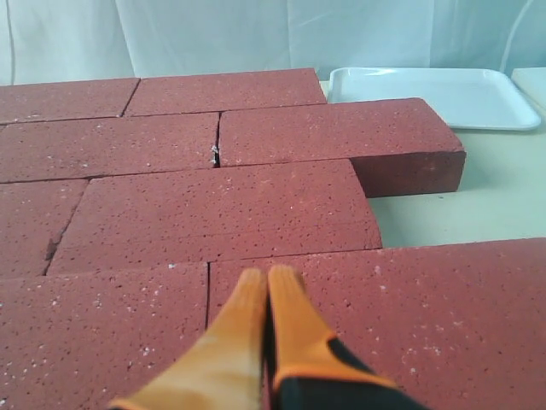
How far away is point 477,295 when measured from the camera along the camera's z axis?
0.260 meters

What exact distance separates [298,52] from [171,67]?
205 mm

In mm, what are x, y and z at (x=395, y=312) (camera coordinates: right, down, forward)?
(74, 75, 253)

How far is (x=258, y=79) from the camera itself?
21.74 inches

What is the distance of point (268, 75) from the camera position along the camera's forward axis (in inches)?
22.10

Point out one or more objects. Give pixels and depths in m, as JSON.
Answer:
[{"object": "white tray", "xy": [435, 94], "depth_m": 0.603}]

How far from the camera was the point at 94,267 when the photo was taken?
29.4 cm

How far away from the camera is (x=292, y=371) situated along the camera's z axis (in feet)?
0.227

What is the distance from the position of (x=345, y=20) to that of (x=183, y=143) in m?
0.357

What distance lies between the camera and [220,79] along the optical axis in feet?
1.839

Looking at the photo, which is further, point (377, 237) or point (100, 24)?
point (100, 24)

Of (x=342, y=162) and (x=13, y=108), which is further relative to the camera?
(x=13, y=108)

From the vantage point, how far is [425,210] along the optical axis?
402mm

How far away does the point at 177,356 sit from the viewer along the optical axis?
235 mm

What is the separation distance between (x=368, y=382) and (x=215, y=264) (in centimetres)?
23.0

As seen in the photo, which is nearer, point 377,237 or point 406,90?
point 377,237

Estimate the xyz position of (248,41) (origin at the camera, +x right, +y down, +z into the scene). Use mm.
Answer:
(-36, -226, 657)

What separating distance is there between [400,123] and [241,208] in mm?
205
